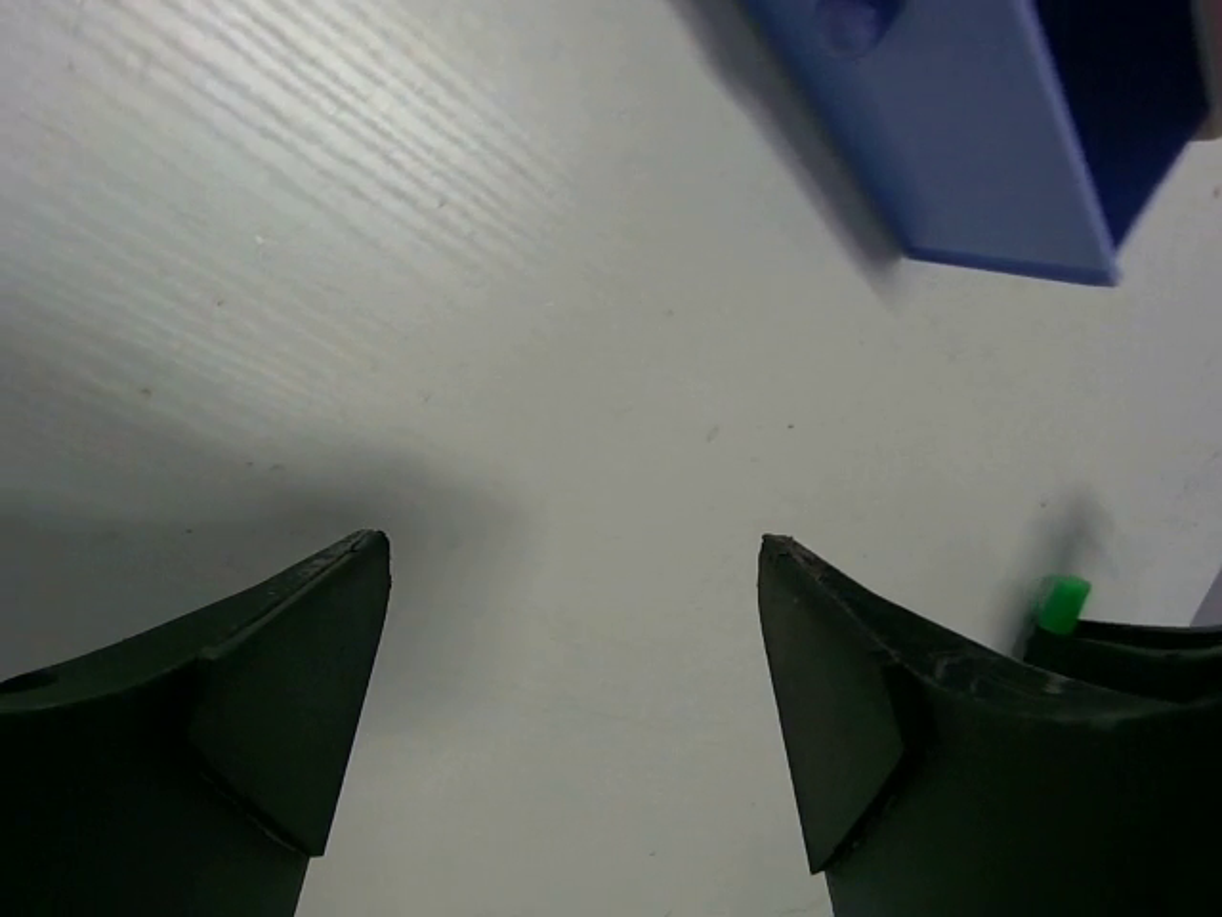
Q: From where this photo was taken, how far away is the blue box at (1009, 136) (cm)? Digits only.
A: 20.2
